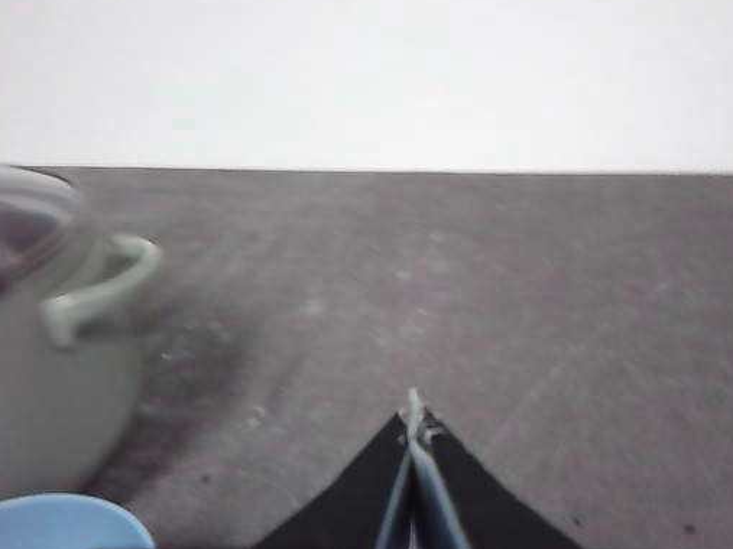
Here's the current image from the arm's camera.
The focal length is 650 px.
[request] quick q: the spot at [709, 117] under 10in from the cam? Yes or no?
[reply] No
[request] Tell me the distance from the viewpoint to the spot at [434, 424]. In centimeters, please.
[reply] Approx. 12.7cm
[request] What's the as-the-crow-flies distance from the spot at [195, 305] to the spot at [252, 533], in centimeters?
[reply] Approx. 24.8cm
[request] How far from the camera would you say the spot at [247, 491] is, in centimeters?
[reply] Approx. 34.7cm
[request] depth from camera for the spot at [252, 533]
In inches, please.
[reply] Approx. 12.6in
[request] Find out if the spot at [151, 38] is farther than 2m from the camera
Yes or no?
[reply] No
